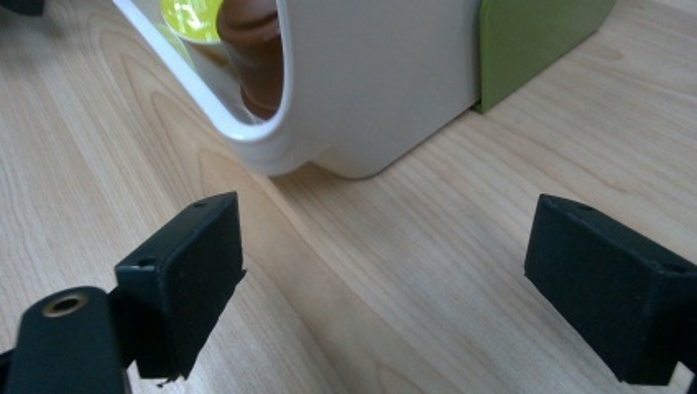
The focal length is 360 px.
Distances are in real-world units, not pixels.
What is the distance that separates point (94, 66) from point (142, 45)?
0.03m

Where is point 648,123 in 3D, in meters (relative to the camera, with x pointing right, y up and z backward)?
(0.150, 0.036, -0.177)

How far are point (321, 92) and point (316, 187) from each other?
6.5 centimetres

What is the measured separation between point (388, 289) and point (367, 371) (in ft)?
0.10

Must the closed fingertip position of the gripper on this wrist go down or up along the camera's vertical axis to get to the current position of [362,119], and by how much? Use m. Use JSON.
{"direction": "up", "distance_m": 0.034}

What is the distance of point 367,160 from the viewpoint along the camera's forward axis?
14.6 cm

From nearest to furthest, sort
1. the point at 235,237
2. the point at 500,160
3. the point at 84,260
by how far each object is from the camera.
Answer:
the point at 235,237
the point at 84,260
the point at 500,160

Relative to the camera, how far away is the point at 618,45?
21.6cm

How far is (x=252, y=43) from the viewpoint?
9.9 cm

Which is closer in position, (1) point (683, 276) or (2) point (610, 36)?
(1) point (683, 276)

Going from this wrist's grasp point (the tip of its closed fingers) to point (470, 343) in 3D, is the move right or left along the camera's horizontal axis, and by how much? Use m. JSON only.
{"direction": "right", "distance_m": 0.033}

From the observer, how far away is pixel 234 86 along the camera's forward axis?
138mm

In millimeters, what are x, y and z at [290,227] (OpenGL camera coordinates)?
(-24, -13, -150)

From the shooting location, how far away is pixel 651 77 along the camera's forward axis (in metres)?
0.20

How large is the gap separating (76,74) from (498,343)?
0.27m

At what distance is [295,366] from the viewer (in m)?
0.12

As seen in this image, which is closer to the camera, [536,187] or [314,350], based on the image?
[314,350]

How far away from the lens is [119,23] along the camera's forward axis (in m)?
0.25

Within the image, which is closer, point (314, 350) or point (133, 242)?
point (314, 350)

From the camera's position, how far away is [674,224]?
144 millimetres

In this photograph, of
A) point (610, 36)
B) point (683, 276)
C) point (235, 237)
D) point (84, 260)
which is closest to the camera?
point (683, 276)

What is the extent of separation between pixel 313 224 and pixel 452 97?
0.08 m

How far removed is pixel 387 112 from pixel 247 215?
7.3cm

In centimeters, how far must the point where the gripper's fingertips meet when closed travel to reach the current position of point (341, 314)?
4.1

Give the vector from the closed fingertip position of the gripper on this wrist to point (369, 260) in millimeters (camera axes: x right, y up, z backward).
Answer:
(-1, -18, -28)

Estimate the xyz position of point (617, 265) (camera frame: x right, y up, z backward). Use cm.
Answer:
(5.1, -1.3, -6.7)

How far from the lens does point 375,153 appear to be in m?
0.15
